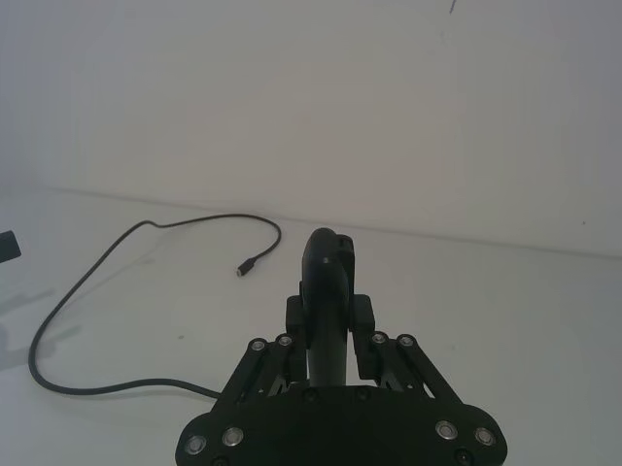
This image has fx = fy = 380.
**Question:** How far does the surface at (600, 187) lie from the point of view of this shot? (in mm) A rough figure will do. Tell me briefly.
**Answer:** 471 millimetres.

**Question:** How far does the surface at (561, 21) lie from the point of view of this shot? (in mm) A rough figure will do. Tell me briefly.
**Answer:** 398 millimetres.

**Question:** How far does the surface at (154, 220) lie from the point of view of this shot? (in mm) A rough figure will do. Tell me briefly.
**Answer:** 614 millimetres.

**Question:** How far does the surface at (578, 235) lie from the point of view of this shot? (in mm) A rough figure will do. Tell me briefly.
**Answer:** 506 millimetres.

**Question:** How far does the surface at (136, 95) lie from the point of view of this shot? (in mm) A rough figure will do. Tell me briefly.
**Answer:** 598 millimetres.

